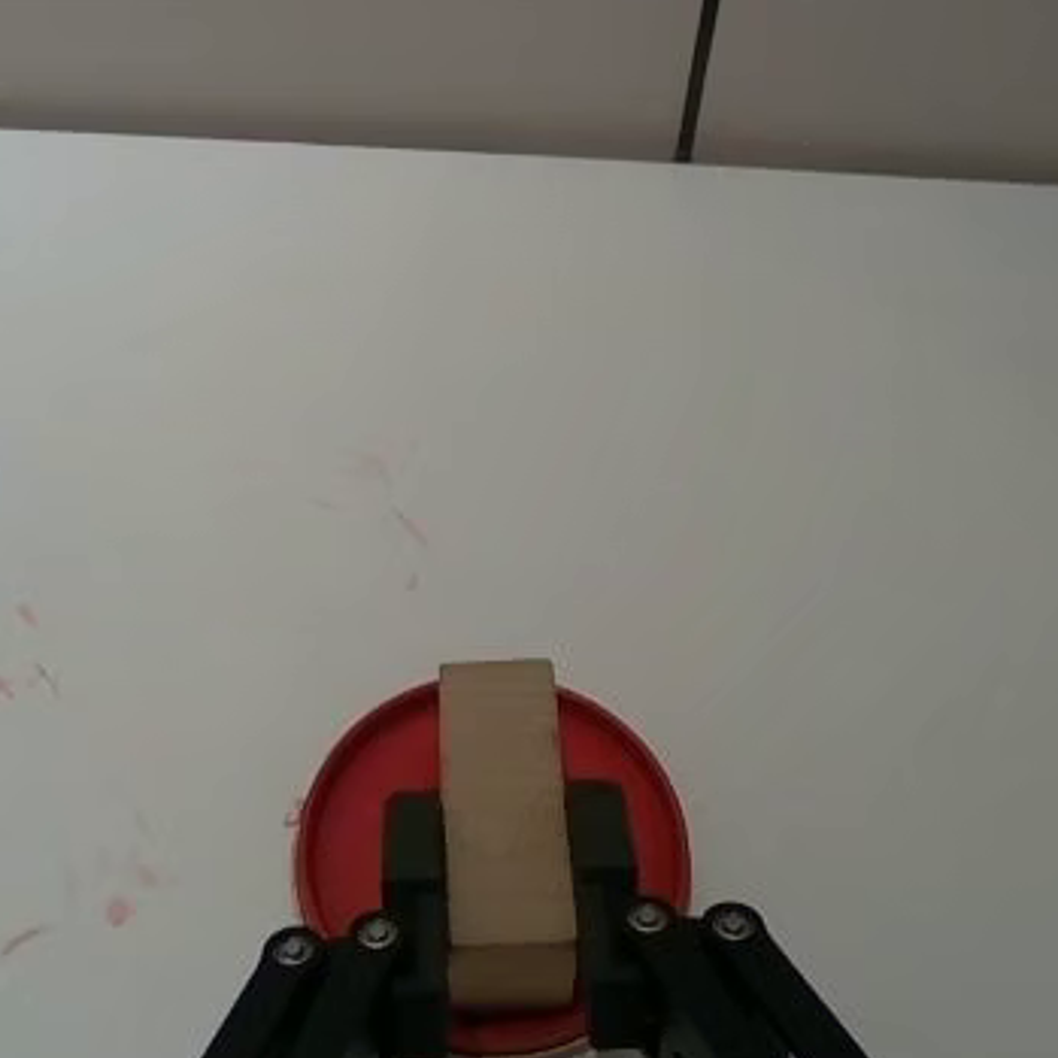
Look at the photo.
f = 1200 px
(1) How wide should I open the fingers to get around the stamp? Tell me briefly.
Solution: Probably around 0.7 inches.
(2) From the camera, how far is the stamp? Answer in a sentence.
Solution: I'd say 6.6 inches.
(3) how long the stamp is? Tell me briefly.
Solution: Approximately 1.9 inches.
